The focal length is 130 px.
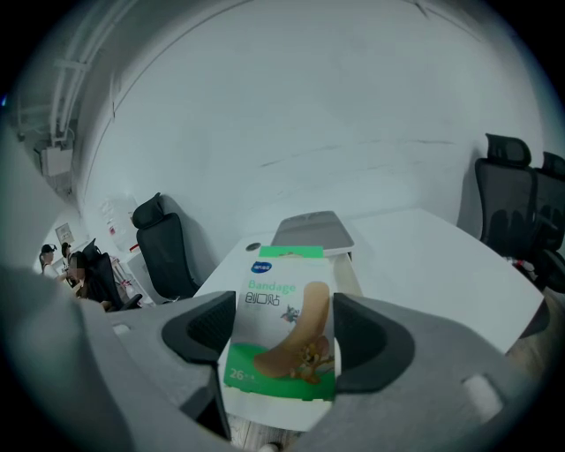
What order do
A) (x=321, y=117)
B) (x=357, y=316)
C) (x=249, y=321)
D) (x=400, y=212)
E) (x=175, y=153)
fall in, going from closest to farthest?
(x=357, y=316) < (x=249, y=321) < (x=321, y=117) < (x=400, y=212) < (x=175, y=153)

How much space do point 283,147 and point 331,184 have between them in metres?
0.249

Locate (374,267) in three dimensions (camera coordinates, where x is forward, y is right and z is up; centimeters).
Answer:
(28.9, 23.0, -10.6)

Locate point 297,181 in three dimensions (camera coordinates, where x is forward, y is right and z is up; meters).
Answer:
(0.548, 0.063, 0.188)

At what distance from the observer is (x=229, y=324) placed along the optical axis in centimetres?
7.5

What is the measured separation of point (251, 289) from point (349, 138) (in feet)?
1.990

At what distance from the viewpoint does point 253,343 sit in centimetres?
7.2

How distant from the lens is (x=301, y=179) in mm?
542

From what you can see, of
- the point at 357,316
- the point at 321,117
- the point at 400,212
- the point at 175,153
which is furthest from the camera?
the point at 175,153

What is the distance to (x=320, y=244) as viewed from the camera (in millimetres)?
295

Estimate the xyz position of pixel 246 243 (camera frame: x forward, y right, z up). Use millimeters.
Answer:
(608, -170, -82)

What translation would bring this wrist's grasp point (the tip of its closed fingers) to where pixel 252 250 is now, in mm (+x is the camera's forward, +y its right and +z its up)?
(428, -121, -48)

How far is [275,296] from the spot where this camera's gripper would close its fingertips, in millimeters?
17

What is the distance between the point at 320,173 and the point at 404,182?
0.403m

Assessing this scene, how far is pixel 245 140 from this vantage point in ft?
1.675

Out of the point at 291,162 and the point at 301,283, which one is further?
the point at 291,162

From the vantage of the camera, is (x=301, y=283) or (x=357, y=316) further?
(x=301, y=283)

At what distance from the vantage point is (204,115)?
0.475m

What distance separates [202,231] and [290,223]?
574 millimetres

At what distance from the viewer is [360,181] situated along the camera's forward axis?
50.3 cm

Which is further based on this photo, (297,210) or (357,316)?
(297,210)

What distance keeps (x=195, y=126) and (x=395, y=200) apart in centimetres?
102.1

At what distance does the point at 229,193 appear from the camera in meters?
0.612

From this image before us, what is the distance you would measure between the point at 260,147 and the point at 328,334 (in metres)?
0.613

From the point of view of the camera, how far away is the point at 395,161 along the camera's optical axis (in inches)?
17.45

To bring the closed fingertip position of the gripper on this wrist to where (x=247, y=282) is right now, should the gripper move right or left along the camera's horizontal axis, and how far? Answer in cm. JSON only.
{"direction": "left", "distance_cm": 2.1}

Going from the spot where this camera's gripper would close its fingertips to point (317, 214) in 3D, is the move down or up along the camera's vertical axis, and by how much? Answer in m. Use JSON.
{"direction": "up", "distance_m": 0.095}
